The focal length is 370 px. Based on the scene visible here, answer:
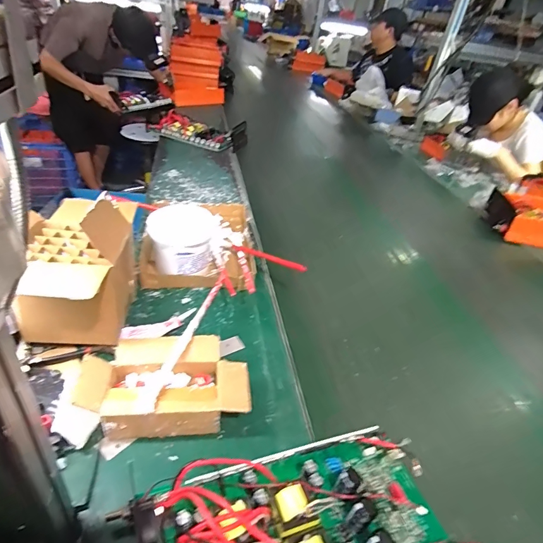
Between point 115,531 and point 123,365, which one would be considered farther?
point 123,365

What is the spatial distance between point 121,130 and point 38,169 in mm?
527

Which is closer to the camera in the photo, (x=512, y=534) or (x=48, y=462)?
(x=48, y=462)

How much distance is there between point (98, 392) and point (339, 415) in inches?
19.28

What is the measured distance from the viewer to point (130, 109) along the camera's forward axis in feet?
5.797

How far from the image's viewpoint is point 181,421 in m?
0.470

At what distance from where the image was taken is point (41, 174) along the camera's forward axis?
211.1 cm

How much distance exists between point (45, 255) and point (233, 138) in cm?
105.2

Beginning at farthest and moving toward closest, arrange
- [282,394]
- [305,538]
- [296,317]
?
[296,317]
[282,394]
[305,538]

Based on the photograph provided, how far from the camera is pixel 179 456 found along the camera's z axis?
47.4 centimetres

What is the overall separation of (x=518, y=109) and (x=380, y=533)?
174.8cm

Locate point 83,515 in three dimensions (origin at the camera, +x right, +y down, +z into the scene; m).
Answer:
(-0.212, 0.273, 0.406)

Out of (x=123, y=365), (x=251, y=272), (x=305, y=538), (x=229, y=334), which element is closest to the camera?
(x=305, y=538)

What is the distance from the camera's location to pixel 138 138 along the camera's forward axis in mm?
2123

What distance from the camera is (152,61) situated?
1.665 m

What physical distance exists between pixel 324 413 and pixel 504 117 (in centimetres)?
147.3

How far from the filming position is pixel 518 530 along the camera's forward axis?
489mm

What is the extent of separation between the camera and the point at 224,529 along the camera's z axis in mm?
362

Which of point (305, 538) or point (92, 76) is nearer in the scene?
point (305, 538)

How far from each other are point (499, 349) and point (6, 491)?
2.729ft

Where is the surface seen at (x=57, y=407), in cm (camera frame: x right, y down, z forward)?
(-27.0, 17.0, 45.3)

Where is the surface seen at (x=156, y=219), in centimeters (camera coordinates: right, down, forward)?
(-22.4, -10.2, 70.4)

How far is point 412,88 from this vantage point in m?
2.326
